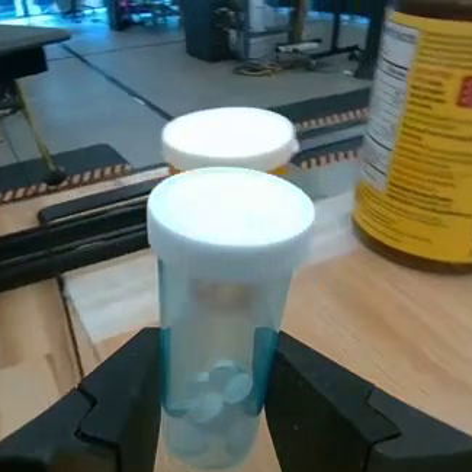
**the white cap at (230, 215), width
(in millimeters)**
27 millimeters

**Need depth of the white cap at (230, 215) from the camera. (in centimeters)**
7.8 centimeters

